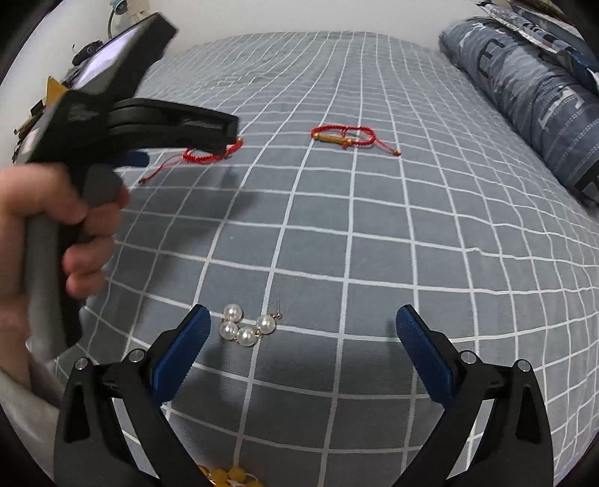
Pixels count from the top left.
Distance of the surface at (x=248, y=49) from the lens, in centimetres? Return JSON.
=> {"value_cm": 62.5}
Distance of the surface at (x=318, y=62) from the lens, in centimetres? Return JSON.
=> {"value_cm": 51.4}
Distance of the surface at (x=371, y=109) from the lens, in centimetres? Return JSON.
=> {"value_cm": 32.0}
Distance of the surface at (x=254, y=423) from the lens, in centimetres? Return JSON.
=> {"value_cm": 10.1}
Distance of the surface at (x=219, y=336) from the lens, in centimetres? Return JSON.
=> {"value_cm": 13.0}
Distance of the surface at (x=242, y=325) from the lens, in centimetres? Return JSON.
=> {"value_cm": 13.4}
